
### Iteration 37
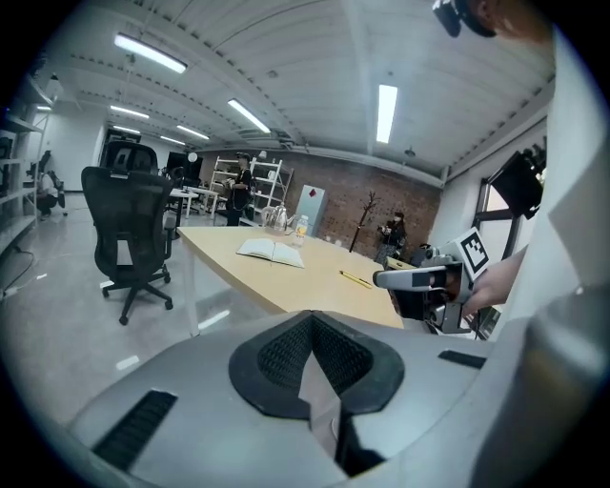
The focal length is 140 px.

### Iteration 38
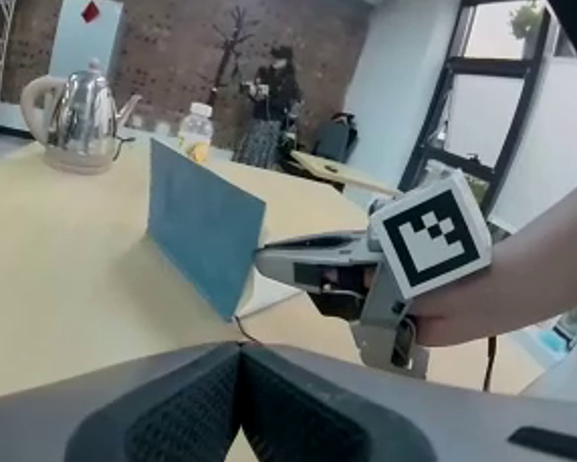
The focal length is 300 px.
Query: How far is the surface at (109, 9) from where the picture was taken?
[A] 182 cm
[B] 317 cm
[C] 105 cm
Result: A
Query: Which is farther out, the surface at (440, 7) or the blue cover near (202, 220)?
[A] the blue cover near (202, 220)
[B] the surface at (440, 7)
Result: B
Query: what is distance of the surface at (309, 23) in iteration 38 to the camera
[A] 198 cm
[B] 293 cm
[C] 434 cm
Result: B
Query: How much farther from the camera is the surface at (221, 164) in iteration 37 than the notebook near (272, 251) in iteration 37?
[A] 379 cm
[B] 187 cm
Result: A
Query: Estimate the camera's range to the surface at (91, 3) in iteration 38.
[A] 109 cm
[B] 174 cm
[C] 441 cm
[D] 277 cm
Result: B
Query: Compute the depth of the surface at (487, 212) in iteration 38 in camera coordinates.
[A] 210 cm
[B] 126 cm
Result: A
